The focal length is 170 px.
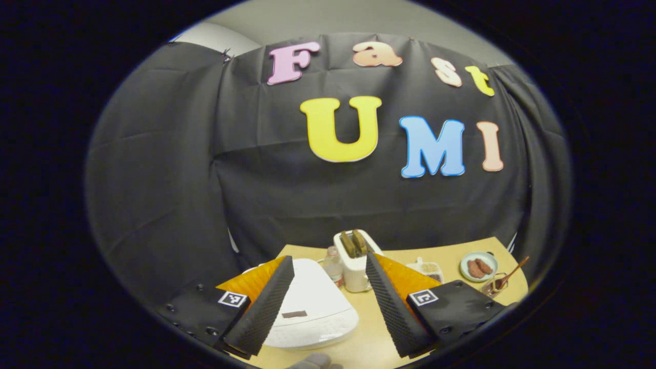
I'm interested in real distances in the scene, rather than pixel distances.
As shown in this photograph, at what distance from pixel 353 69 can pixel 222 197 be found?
3.433 ft

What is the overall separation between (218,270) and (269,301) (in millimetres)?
954

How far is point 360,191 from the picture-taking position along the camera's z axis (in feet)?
2.40

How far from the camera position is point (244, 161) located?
2.471 feet

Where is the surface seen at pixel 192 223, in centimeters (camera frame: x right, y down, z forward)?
(-67.4, 21.1, 59.2)

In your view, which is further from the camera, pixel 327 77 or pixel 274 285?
pixel 327 77

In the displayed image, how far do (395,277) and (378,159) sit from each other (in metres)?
0.65

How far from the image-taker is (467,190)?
636mm

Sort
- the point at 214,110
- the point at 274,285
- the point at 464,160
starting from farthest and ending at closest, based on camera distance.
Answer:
the point at 214,110
the point at 464,160
the point at 274,285

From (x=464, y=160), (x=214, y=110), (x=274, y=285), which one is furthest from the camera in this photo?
(x=214, y=110)

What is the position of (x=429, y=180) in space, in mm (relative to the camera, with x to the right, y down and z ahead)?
(485, -34, 670)

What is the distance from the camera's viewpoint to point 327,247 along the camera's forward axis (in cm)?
83.2

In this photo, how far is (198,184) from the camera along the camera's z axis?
25.62 inches

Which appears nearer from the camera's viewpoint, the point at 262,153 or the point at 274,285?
the point at 274,285

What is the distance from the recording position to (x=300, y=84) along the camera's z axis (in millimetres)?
648

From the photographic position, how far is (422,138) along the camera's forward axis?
0.63 meters

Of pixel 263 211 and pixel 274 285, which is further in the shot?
pixel 263 211

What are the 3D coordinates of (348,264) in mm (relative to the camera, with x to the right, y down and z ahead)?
(68, 289, 474)

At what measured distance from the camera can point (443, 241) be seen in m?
0.73

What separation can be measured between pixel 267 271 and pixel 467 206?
0.99m

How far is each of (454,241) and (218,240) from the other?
1.39 metres

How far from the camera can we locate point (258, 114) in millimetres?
698

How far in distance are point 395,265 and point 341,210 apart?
65.6 cm
